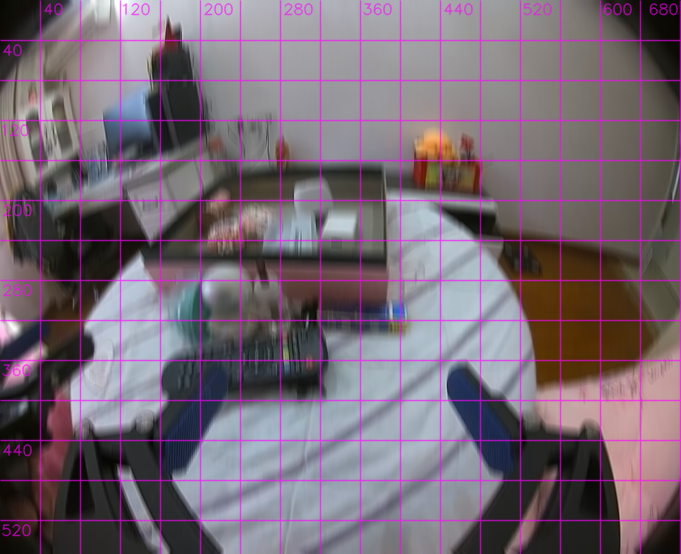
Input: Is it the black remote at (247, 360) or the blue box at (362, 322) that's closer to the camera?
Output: The black remote
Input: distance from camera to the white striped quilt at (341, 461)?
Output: Approx. 15.0cm
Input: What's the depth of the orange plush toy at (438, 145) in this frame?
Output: Approx. 101.8cm
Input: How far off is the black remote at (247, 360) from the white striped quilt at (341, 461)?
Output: Approx. 10.2cm
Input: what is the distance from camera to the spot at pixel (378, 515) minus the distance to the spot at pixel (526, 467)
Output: Approx. 7.5cm
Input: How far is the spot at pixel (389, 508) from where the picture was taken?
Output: Approx. 12.2cm
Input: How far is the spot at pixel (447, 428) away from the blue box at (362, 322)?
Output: Approx. 11.4cm
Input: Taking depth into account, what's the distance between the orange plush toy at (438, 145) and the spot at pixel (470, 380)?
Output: Approx. 124.7cm
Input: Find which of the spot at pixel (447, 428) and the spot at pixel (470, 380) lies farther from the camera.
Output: The spot at pixel (447, 428)
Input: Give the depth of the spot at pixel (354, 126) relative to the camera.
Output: Approx. 118.3cm
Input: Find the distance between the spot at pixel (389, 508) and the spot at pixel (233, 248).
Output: Approx. 31.8cm
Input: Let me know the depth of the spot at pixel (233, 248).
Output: Approx. 31.3cm
